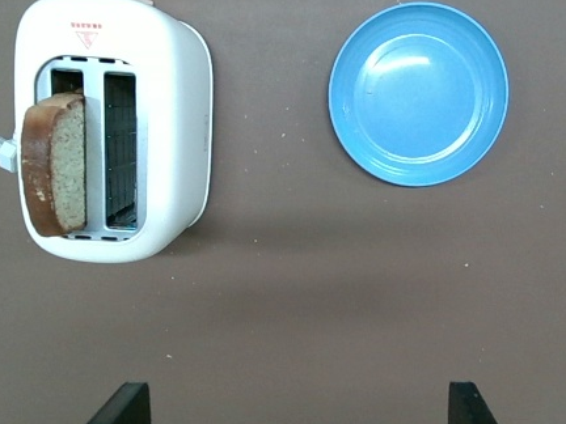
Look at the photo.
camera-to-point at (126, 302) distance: 63 cm
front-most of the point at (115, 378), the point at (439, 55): The point at (439, 55)
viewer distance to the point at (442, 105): 56 cm
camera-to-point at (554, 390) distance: 63 cm
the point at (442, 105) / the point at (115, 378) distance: 52 cm
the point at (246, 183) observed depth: 60 cm
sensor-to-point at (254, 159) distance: 59 cm
